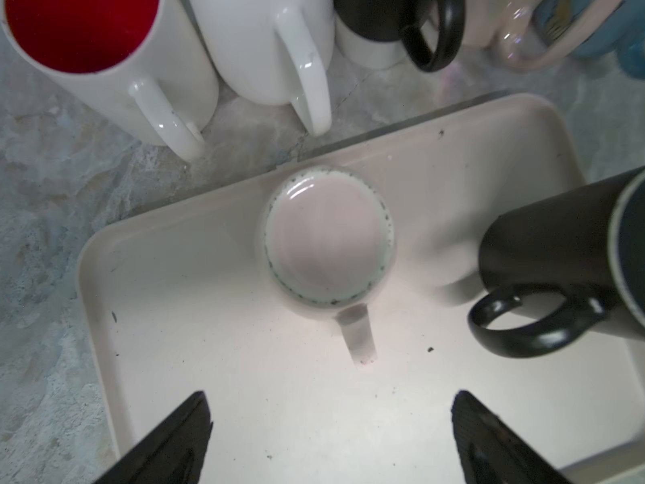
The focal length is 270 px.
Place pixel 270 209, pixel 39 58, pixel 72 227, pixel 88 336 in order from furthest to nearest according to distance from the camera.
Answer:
pixel 72 227 > pixel 88 336 > pixel 39 58 > pixel 270 209

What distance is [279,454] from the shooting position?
19.3 cm

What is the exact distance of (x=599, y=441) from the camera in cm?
19.2

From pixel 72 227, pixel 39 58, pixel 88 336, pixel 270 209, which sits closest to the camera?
pixel 270 209

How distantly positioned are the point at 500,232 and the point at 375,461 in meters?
0.18

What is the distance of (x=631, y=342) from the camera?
7.72 inches

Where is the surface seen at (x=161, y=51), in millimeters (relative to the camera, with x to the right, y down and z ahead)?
(-85, -94, 148)

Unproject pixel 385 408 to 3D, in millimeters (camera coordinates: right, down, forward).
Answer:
(47, 114, 196)

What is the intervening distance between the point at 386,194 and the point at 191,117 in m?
0.15

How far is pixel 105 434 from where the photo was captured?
19.7cm

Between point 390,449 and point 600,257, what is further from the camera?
point 390,449

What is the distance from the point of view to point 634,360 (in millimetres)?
196

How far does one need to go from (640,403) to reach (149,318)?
37.2 cm

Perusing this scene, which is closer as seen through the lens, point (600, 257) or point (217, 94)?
point (600, 257)

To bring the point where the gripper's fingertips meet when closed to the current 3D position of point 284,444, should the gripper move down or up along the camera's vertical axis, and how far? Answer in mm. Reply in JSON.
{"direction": "down", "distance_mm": 83}

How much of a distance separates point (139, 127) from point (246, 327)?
0.15m

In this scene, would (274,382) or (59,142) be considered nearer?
(274,382)

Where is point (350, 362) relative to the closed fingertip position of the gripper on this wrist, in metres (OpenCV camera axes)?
(0.019, 0.030, 0.106)

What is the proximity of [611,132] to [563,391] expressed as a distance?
198mm

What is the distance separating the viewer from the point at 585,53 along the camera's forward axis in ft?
0.71

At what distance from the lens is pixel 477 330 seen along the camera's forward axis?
0.511 feet

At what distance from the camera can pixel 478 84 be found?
0.732ft

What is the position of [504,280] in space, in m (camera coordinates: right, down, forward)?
(0.123, 0.024, 0.180)

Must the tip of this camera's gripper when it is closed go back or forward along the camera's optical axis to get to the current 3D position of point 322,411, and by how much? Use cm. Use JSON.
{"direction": "forward", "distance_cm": 10.3}

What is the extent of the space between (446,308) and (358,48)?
19.5cm

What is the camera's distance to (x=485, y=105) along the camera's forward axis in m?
0.21

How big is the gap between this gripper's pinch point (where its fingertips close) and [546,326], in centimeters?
11.3
